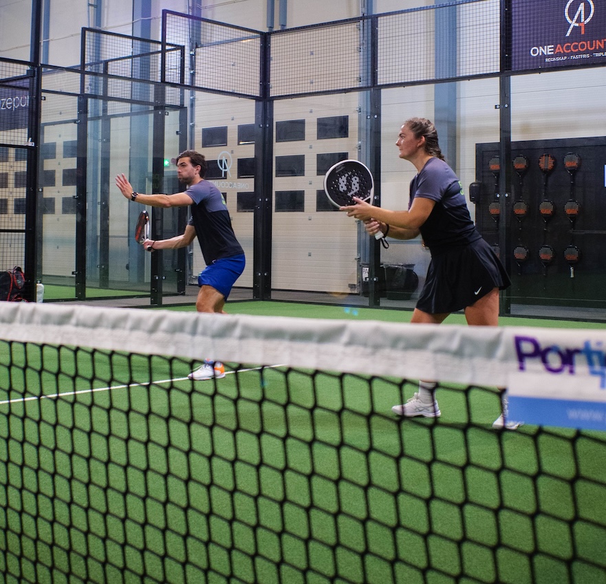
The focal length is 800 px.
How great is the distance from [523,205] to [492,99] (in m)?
1.41

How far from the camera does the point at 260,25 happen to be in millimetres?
14539

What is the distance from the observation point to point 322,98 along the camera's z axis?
37.9ft

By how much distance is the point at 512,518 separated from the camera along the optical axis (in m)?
2.88

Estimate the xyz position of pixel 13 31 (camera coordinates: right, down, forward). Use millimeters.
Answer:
(-6807, -6128, 18719)

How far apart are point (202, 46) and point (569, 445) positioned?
9000 millimetres

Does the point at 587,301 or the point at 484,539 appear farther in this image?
the point at 587,301

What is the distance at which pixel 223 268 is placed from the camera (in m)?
5.61

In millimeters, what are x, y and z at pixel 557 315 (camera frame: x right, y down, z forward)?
(3128, 287, 9789)

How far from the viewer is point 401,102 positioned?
1090 centimetres

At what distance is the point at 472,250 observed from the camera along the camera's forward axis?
4.04 metres

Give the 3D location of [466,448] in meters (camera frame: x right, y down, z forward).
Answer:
(0.36, 0.34, 1.74)

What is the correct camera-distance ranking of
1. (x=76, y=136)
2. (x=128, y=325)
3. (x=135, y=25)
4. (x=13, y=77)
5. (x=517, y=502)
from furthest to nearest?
1. (x=135, y=25)
2. (x=76, y=136)
3. (x=13, y=77)
4. (x=517, y=502)
5. (x=128, y=325)

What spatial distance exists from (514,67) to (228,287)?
5832 millimetres

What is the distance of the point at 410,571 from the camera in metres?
2.45

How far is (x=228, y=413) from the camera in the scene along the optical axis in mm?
4562

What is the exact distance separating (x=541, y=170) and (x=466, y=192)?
3.40 ft

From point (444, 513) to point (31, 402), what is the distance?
282 centimetres

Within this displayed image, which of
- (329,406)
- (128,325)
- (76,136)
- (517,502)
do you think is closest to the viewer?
(128,325)

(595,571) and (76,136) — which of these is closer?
(595,571)

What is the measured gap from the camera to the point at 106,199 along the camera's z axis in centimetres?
1187

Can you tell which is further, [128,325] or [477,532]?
[477,532]

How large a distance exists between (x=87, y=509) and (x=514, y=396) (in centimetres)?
142
